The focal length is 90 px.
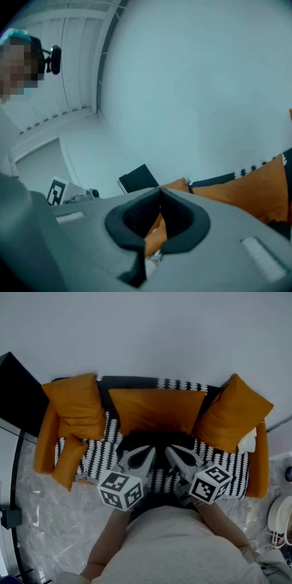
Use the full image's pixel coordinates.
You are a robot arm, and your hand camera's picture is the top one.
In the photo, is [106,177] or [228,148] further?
[106,177]

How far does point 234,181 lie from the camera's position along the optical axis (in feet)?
0.94

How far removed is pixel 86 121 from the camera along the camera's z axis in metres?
1.94

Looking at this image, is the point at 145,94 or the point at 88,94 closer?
the point at 145,94

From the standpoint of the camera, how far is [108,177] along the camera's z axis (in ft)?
5.48

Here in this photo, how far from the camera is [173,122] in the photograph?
0.63 m

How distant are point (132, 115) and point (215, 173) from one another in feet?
3.31

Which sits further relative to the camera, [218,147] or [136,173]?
[136,173]

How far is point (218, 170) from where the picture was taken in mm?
453

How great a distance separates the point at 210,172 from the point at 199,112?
43.8 centimetres

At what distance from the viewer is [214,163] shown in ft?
1.54

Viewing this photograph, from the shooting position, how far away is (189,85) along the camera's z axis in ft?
1.38

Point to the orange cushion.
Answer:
[246,185]

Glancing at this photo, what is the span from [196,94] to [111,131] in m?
1.76

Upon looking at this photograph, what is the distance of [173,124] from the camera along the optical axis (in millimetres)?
636

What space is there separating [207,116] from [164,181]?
890 millimetres

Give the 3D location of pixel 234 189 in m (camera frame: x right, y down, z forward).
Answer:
(0.415, 0.216, 0.254)

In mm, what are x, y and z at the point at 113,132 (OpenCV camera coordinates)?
(-659, -281, 1733)
